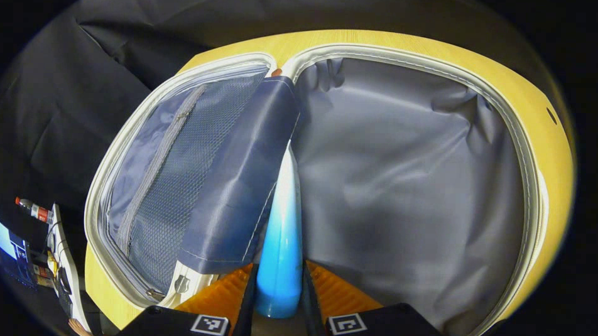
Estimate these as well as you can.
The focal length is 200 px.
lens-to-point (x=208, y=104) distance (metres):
0.197
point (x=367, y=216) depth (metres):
0.149
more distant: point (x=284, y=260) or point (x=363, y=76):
point (x=363, y=76)
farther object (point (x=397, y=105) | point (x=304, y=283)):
point (x=397, y=105)
